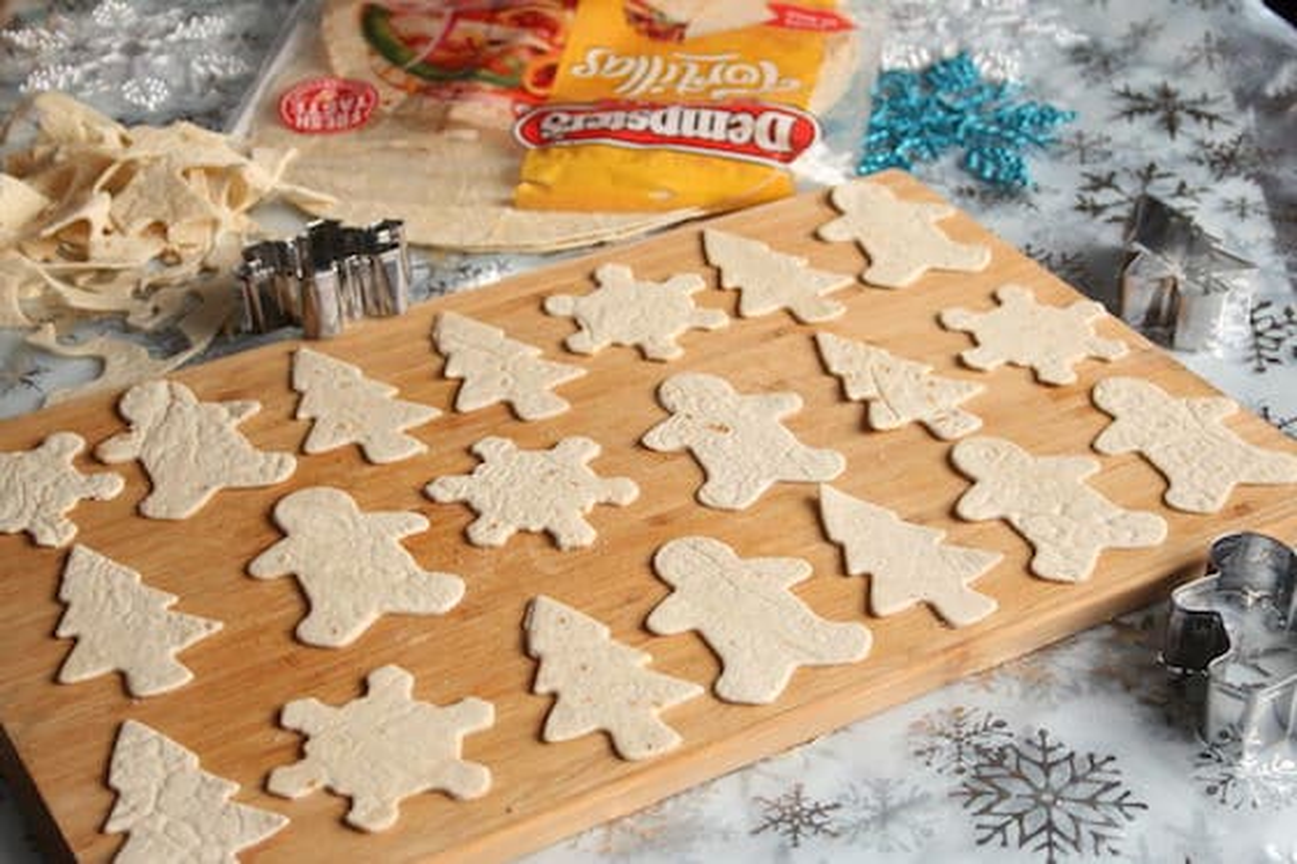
**The blue snowflake ornament located at [957, 121]: how long? [inches]**
3.8 inches

**Please tell me how long the metal cookie cutter located at [325, 279] is. [inches]**
2.8 inches

**how far away is the blue snowflake ornament located at [957, 121] from the camera in this shot
[inches]**
51.1 inches

**The snowflake tortilla cutout located at [383, 749]: how long? [inches]**
3.0 inches

